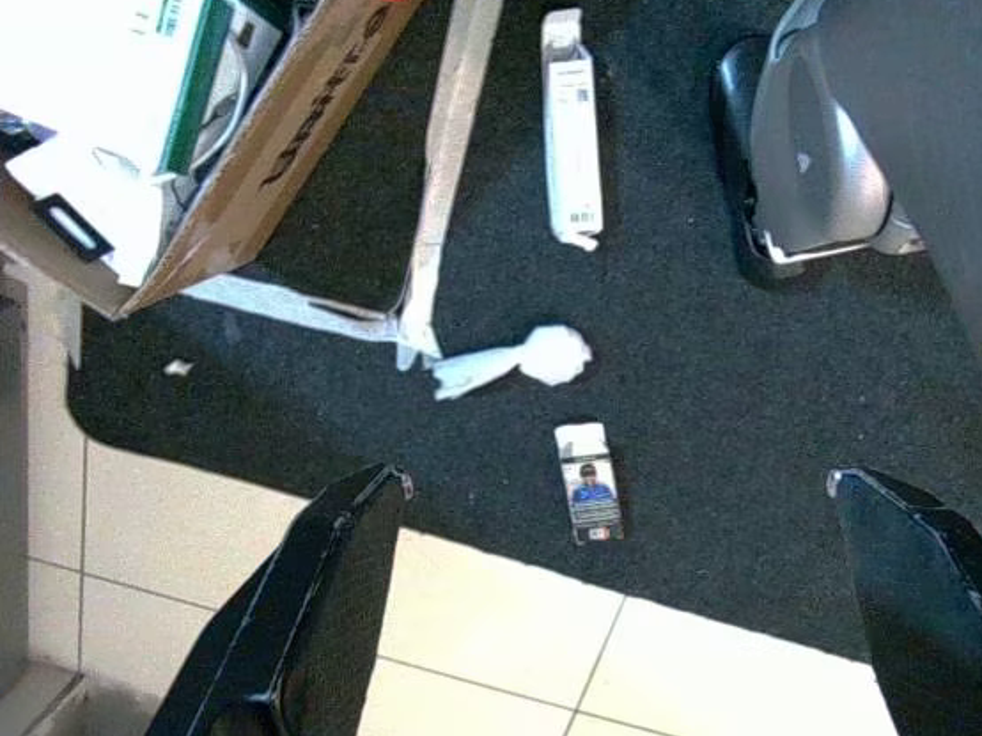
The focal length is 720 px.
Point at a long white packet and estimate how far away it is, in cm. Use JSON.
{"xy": [568, 123], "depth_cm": 54.2}
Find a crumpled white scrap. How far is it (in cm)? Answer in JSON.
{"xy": [516, 357], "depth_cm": 62.1}
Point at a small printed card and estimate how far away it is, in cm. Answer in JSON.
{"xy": [589, 481], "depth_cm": 67.0}
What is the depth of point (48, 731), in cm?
82.5
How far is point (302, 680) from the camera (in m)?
0.07
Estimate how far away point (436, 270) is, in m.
0.61
